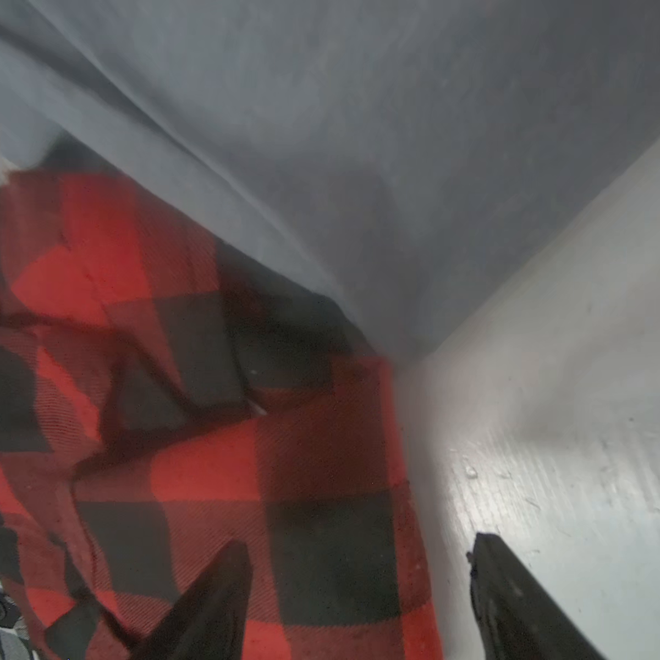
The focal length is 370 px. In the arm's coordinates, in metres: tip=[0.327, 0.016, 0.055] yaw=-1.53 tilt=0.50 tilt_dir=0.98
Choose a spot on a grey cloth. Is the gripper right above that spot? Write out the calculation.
Grey cloth: at (385, 141)
Spot straight below the gripper: (349, 523)
Offset right in the image ~ 0.007 m
Offset up in the image ~ 0.094 m
Image right, in the arm's axes = (cos(yaw), sin(yaw)) = (cos(-1.53), sin(-1.53)) = (0.041, -0.999)
Image up, in the arm's axes = (-sin(yaw), cos(yaw)) = (0.999, 0.041)
Move = offset right * image right + offset up * image up = 0.007 * (0.041, -0.999) + 0.094 * (0.999, 0.041) = (0.094, -0.003) m
New position = tip + move = (0.327, 0.016) + (0.094, -0.003) = (0.421, 0.013) m
Distance to move = sqrt(0.094**2 + (-0.003)**2) = 0.094 m
Lined up (within 0.02 m)? 0.094 >= 0.02, so no
